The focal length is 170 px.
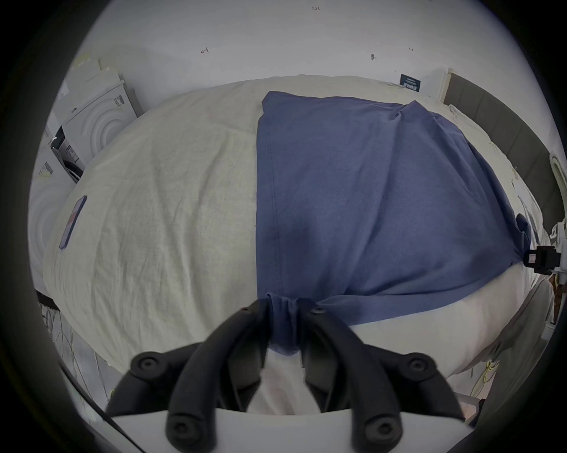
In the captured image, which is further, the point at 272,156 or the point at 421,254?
the point at 272,156

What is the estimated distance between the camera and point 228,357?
0.164 feet

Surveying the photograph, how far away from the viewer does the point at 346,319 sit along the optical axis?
0.110m

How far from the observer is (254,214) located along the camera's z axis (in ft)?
0.535

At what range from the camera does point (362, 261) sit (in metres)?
0.129

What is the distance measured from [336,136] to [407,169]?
122mm

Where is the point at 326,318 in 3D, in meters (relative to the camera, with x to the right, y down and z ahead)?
(0.022, 0.048, 0.077)

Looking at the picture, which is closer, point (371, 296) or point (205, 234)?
point (371, 296)

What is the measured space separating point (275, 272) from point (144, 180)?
0.272 meters

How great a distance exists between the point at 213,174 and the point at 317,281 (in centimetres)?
18.0

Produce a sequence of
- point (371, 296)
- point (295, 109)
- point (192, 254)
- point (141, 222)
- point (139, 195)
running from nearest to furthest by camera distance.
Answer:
point (371, 296) < point (192, 254) < point (141, 222) < point (139, 195) < point (295, 109)

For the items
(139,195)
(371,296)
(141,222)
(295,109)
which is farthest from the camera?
(295,109)

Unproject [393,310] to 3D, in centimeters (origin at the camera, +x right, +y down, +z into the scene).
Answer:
(9.1, 7.0, 10.8)

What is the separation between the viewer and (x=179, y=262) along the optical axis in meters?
0.139

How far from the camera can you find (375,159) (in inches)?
7.79

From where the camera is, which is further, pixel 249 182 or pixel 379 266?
pixel 249 182

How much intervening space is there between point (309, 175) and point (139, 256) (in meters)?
0.219

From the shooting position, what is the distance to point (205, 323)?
0.362ft

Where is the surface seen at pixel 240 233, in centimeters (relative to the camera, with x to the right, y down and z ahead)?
(-4.0, 0.6, 15.2)

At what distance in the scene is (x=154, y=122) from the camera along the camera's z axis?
1.317ft

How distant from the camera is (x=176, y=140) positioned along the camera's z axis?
273mm

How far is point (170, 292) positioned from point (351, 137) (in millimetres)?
317

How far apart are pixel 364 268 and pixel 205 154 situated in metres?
0.263
